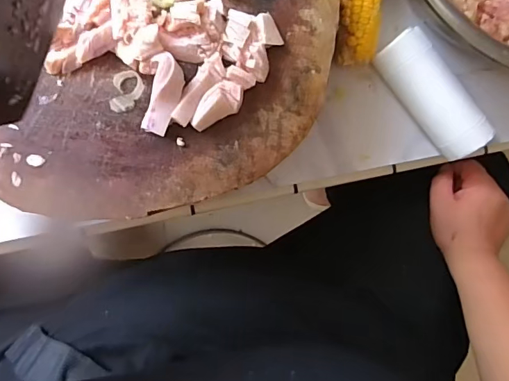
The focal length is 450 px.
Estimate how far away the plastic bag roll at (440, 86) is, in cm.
42.2
